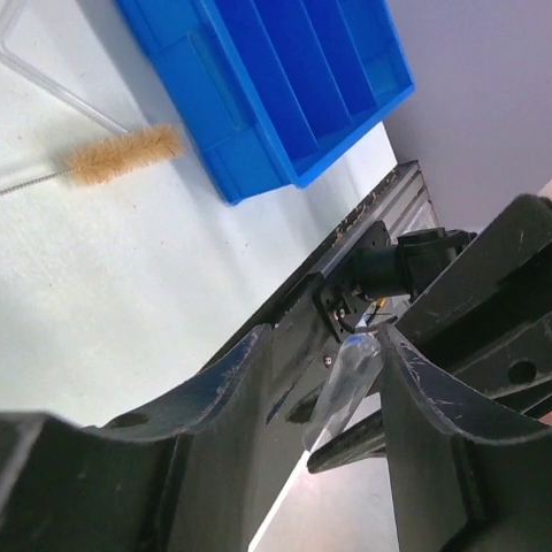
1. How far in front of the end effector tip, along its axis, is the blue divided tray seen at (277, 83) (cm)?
Looks like 31.3 cm.
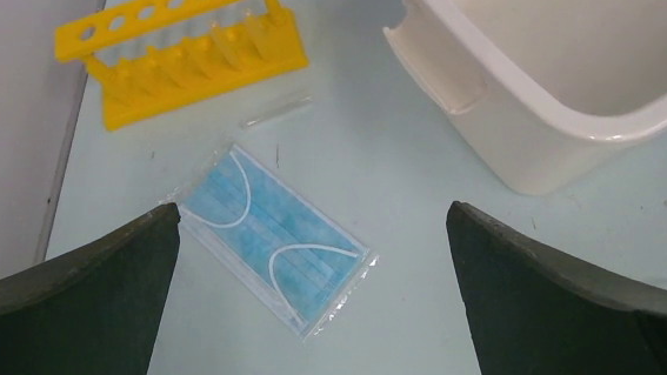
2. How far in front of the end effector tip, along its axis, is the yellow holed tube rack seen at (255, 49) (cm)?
Looks like 32.8 cm.
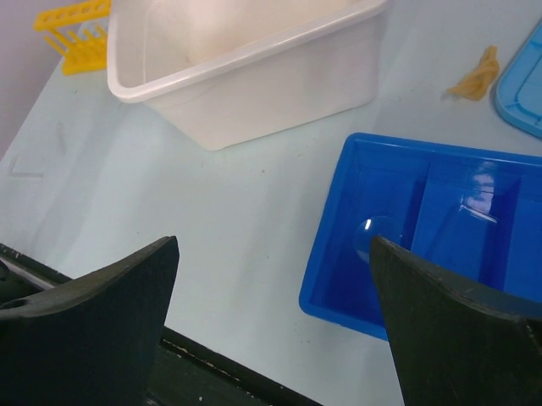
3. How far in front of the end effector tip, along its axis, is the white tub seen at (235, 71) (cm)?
Looks like 24.6 cm.
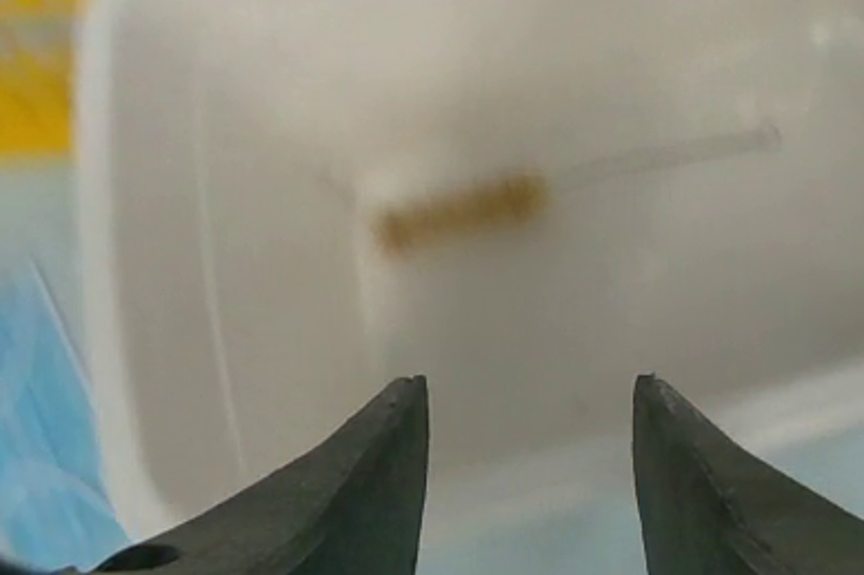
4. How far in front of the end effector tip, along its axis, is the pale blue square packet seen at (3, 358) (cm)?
Looks like 19.5 cm.
